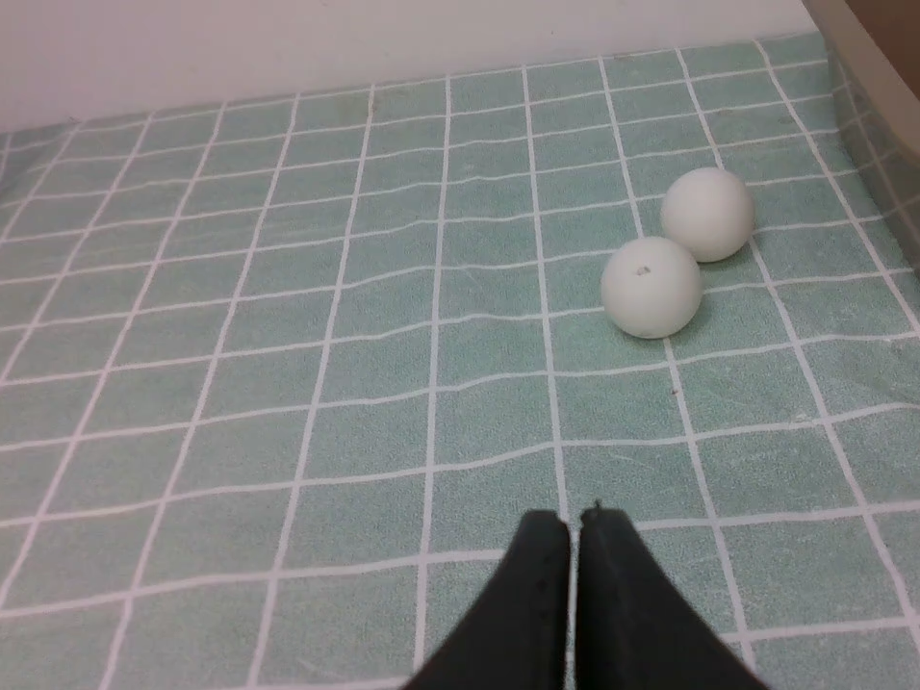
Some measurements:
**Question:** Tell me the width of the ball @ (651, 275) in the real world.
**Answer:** around 39 mm

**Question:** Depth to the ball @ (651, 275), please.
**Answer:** around 323 mm

